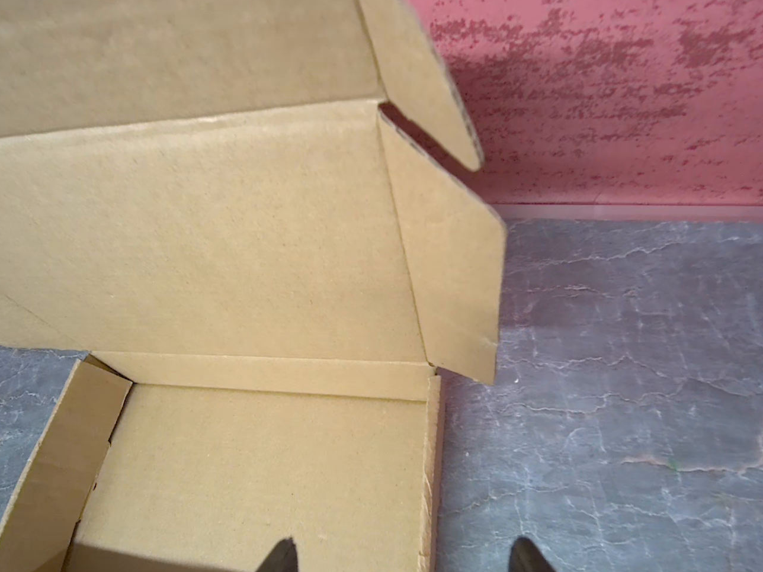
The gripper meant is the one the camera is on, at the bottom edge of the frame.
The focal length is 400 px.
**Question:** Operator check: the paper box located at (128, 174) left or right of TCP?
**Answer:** left

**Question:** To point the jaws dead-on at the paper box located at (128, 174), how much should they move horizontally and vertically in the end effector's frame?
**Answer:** 108 millimetres left, then 72 millimetres up

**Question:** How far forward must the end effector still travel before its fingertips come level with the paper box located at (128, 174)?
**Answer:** 106 millimetres

